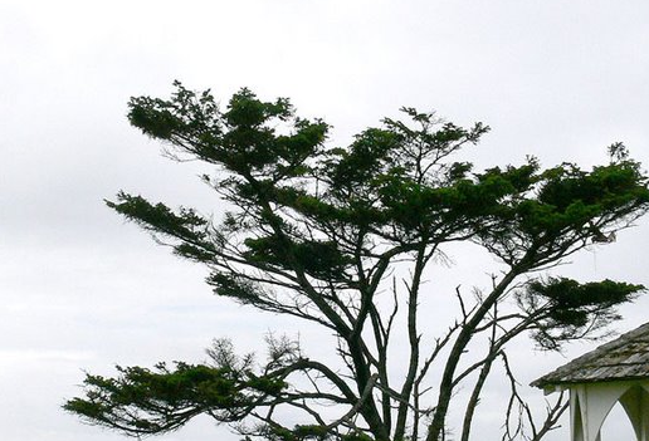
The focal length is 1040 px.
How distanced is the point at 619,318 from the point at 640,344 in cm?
679

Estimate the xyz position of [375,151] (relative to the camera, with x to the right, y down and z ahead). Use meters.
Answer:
(0.77, -1.03, 15.75)

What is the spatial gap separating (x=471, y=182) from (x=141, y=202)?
5.06 meters

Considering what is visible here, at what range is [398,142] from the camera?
52.6 ft

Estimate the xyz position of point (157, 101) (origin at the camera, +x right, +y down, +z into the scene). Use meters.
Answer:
(-2.46, -1.75, 15.45)

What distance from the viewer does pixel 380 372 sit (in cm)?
1548

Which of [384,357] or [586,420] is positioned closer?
[586,420]

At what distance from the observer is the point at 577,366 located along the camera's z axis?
420 inches

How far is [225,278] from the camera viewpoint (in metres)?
16.7

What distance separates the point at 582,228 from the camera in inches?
629

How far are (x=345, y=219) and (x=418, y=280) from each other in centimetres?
188

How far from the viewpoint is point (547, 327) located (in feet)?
55.1

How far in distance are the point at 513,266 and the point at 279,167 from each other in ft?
13.2

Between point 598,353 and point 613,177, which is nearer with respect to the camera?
point 598,353

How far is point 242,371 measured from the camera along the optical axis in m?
14.6

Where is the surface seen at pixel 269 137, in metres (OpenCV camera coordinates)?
(-0.80, -1.20, 15.24)

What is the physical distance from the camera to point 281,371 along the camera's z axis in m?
15.1

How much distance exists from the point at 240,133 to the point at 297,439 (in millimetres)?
4512

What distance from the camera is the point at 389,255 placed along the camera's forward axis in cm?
1597

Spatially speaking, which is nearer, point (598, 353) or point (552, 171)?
point (598, 353)

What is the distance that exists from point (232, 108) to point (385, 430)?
5.20m
